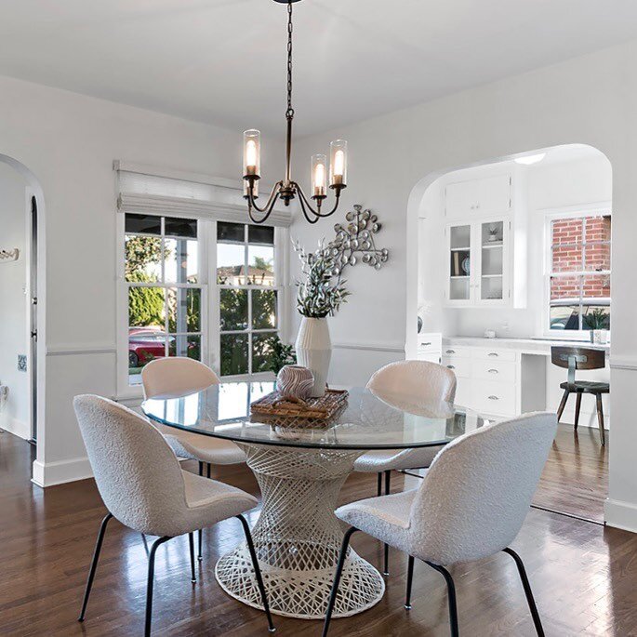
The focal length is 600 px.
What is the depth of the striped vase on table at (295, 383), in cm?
252.1
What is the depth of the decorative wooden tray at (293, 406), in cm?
238.5
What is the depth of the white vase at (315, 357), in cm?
273.6
